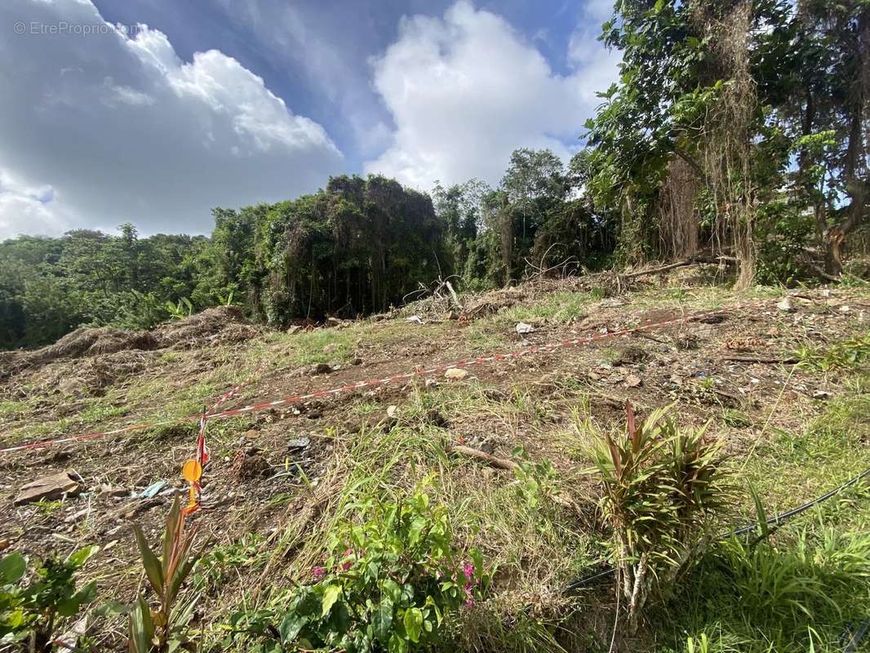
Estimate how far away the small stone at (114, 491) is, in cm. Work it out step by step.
Opposite edges: (99, 490), (129, 493)
Real size: about 16.0 cm
Apparent size = sqrt((129 - 99)^2 + (493 - 490)^2) = 30 px
Focal length: about 350 px
Distance = focal length * real size / apparent size = 350 * 16.0 / 30 = 186.7 cm
